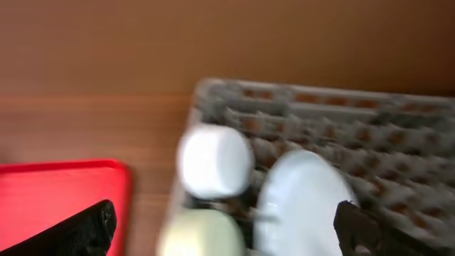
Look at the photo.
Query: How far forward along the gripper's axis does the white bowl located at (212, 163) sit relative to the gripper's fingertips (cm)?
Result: 18.0
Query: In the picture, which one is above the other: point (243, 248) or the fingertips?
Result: the fingertips
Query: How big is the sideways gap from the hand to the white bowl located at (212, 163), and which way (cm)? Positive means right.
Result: -1.7
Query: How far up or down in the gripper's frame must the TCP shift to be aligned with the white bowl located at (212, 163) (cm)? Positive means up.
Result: -9.4
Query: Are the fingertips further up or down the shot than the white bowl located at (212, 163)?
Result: down
